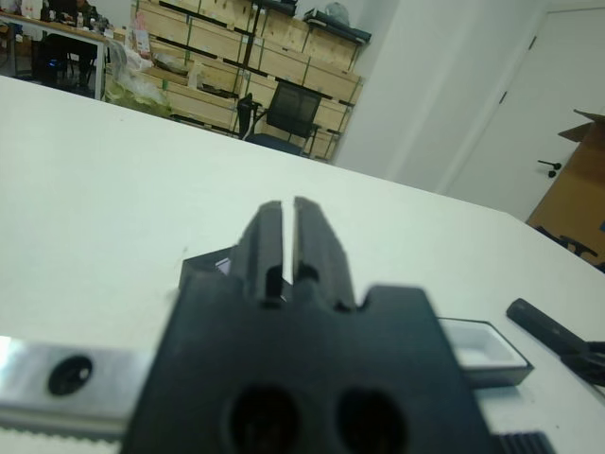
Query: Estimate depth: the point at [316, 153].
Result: 3.00 m
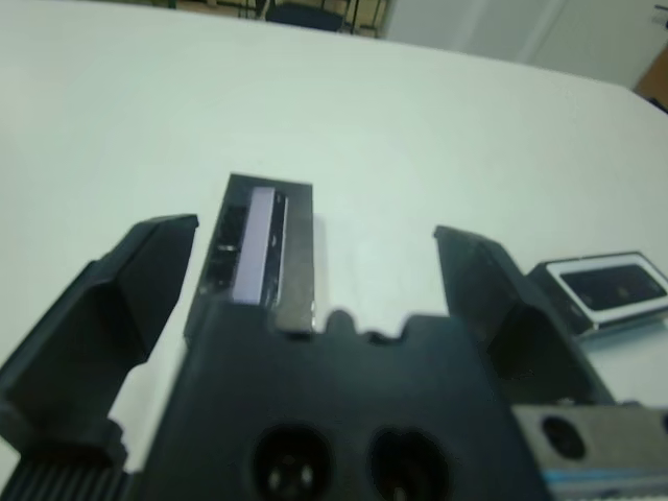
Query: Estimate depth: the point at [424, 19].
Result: 2.33 m
